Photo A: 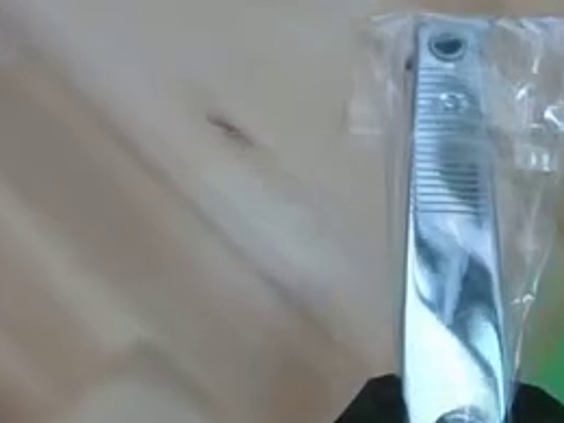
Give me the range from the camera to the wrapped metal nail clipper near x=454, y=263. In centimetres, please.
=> 10 centimeters.
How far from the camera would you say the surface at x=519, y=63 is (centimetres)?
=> 12 centimeters.
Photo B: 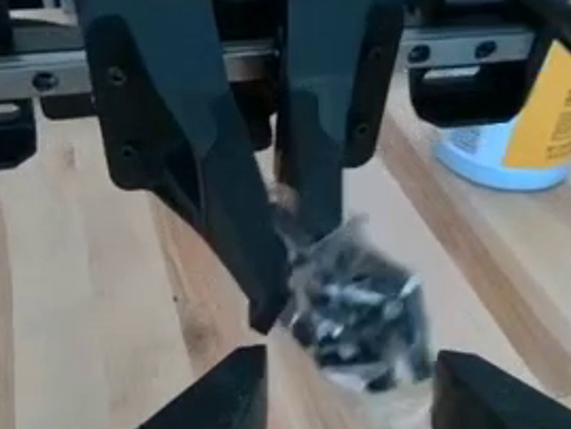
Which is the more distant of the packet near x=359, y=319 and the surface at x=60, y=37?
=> The surface at x=60, y=37.
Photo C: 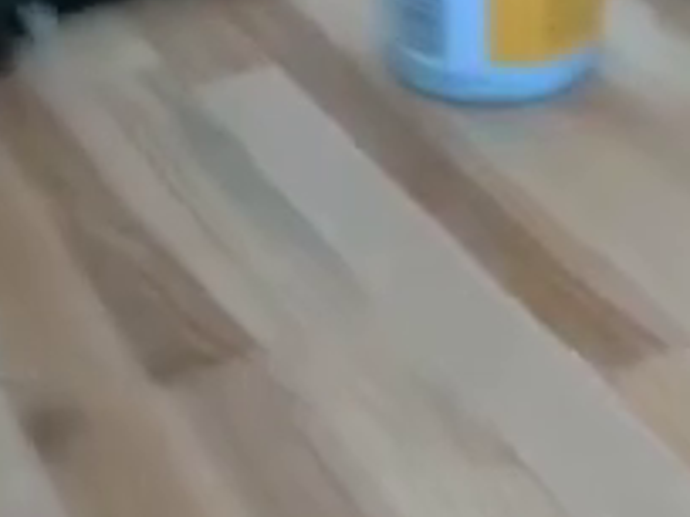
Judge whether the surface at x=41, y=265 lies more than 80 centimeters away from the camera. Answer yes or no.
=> No.
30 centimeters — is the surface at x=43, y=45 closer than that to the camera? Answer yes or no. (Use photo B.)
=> Yes.
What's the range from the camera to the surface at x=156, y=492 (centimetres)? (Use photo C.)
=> 36 centimeters.
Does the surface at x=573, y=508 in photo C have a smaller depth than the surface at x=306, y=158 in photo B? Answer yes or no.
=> No.
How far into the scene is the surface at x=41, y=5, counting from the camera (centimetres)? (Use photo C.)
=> 63 centimeters.
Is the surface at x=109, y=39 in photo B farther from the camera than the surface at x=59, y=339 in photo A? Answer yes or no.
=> No.
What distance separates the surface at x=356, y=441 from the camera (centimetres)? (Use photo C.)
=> 37 centimeters.
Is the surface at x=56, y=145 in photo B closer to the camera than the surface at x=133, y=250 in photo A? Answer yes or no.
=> No.
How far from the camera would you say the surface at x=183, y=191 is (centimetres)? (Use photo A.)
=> 21 centimeters.
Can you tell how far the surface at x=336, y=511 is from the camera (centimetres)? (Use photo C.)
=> 35 centimeters.
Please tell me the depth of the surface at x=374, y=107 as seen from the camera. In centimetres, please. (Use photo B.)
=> 18 centimeters.
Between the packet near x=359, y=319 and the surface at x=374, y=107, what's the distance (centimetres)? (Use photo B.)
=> 8 centimeters.
